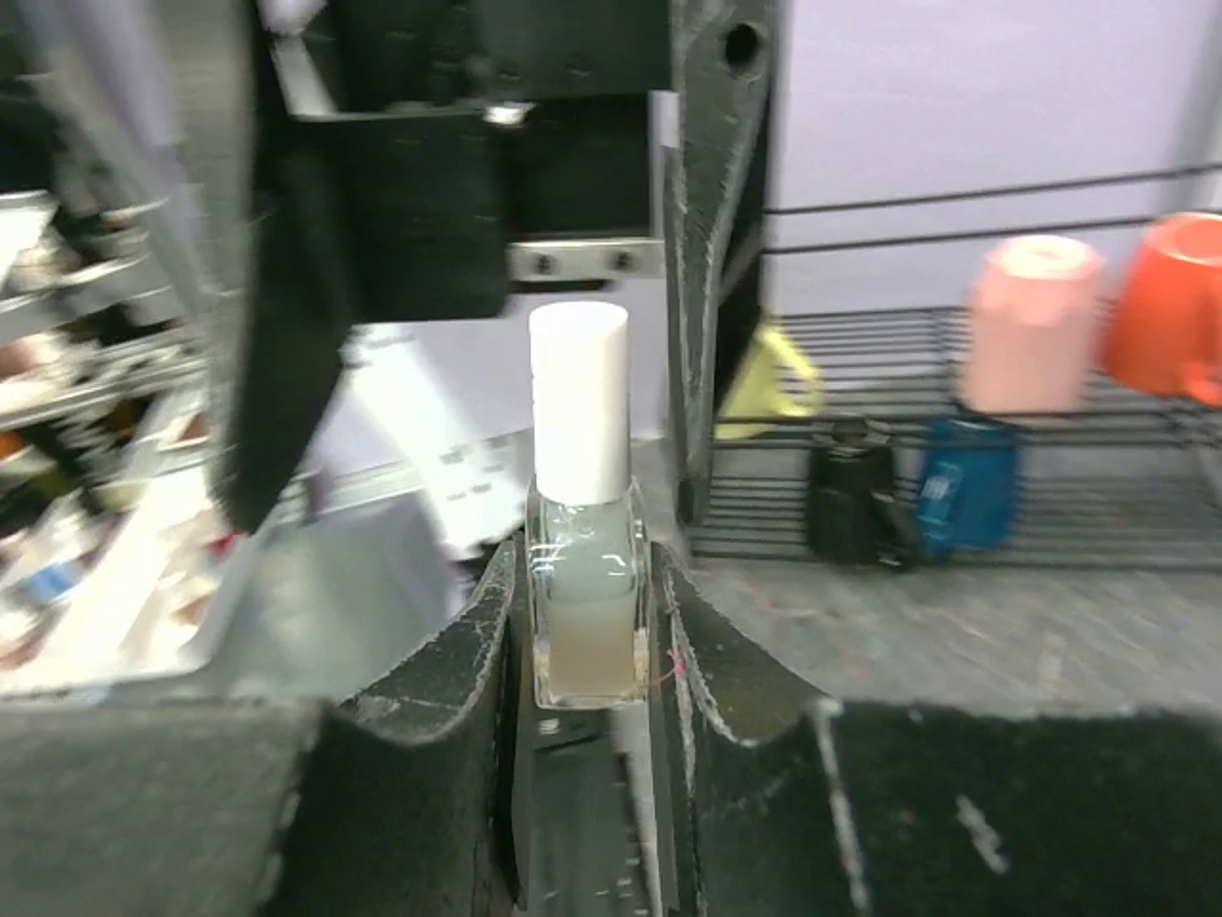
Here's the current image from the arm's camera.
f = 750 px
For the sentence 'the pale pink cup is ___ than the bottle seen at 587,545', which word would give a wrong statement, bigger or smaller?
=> smaller
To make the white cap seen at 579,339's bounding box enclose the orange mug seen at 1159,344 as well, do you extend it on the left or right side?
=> right
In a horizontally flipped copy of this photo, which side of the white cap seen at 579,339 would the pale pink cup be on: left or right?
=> left
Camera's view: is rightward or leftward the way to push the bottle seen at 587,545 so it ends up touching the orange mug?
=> rightward
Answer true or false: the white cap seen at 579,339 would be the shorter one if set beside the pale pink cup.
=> true
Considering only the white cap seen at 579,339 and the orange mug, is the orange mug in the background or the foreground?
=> the background
